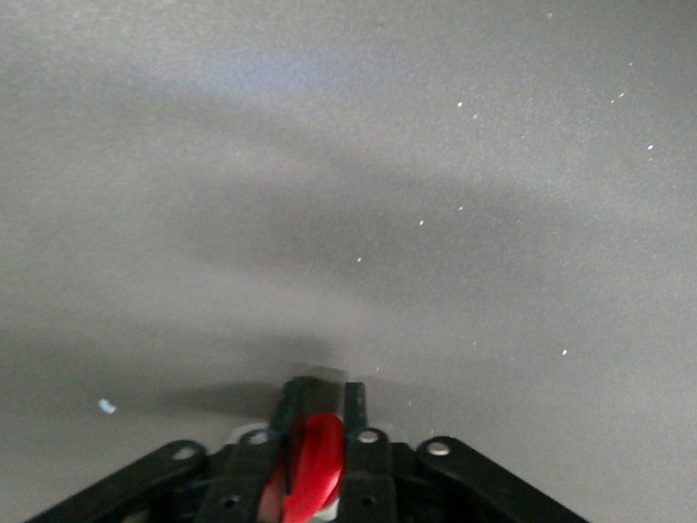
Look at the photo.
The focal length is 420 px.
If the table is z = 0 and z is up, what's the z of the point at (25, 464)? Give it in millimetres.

0 mm.

